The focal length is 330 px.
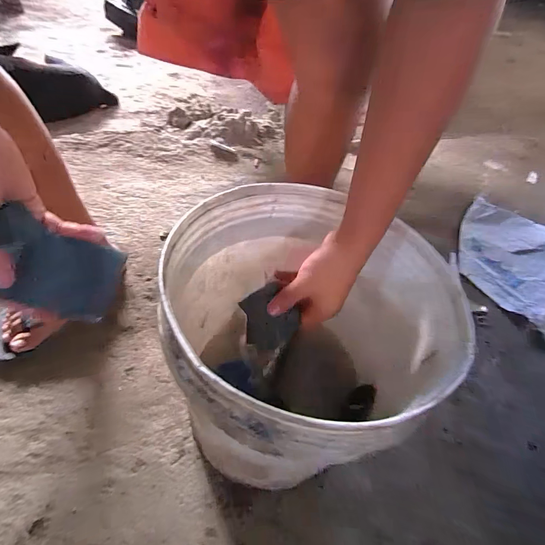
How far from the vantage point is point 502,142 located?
1317 mm

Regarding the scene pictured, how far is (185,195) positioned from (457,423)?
780mm

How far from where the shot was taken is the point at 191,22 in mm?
908

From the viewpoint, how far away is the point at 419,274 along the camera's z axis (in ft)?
1.249

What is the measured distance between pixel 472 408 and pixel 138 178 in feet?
3.017

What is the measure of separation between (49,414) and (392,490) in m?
0.519

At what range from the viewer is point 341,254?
35.1 centimetres

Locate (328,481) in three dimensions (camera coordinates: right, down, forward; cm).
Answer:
(8.2, 30.4, 48.3)

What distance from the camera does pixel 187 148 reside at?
988 mm

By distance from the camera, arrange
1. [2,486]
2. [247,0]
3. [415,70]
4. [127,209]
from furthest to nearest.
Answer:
[247,0], [127,209], [2,486], [415,70]

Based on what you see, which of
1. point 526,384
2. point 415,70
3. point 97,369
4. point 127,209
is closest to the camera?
point 415,70

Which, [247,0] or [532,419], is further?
[247,0]

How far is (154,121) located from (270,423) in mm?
1308

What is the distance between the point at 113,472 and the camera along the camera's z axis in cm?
45.5

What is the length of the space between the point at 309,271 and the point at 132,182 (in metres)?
0.679

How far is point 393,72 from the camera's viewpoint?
29.2 cm

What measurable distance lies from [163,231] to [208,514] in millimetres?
565

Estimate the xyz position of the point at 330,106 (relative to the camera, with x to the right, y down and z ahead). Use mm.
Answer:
(77, -222, 443)

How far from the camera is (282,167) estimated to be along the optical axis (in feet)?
3.417

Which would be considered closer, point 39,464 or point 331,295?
point 331,295

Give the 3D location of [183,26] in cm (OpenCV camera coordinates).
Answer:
(-24.2, -67.1, 90.5)

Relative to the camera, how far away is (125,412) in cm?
51.1
